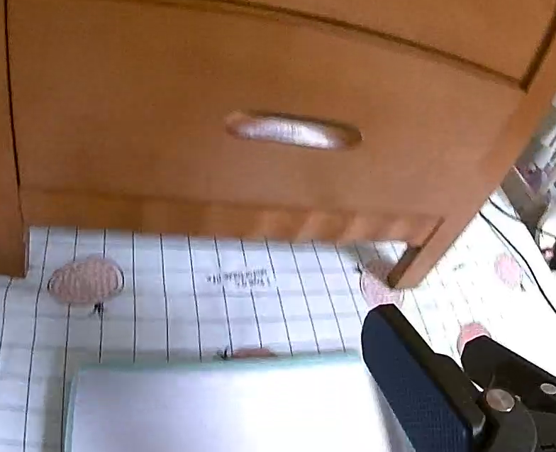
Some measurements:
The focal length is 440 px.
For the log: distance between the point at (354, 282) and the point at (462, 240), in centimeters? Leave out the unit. 22.8
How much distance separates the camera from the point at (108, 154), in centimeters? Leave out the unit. 27.0
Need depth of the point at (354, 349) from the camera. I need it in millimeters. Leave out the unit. 427
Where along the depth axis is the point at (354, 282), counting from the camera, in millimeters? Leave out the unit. 493
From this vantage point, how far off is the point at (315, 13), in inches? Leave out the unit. 9.3
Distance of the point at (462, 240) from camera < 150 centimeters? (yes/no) Yes.
